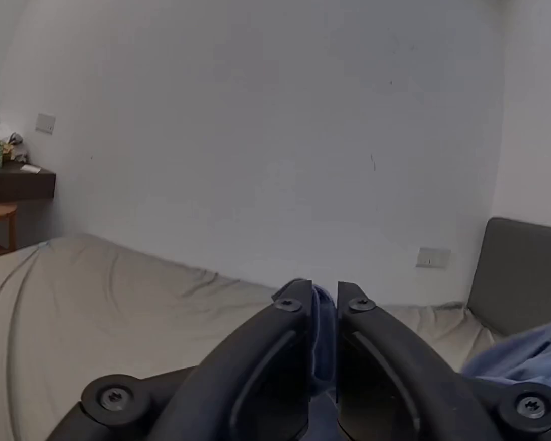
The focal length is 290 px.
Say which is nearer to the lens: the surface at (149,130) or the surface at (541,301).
The surface at (541,301) is nearer.
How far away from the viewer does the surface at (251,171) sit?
The surface at (251,171) sits about 4.1ft away.
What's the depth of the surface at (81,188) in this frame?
4.3ft from the camera.
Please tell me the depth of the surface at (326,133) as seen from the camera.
It's about 3.9ft away.
